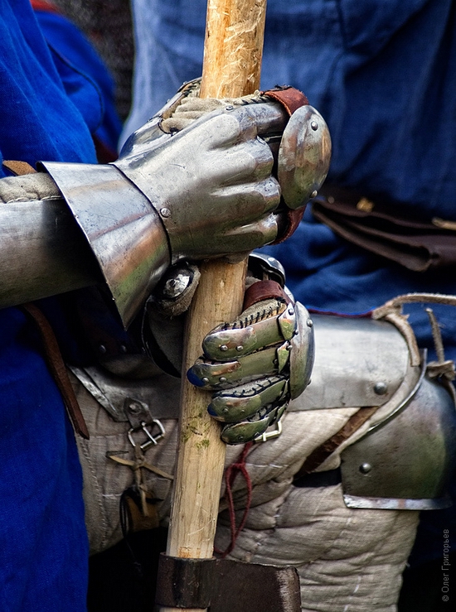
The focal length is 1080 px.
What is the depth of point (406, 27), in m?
1.053
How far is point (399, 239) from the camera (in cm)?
105.1
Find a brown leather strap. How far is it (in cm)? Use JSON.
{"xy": [57, 368], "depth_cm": 76.3}
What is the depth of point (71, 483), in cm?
78.1
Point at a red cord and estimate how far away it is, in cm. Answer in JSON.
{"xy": [229, 497], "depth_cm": 80.9}
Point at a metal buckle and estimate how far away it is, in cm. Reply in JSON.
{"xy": [147, 433], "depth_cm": 80.0}
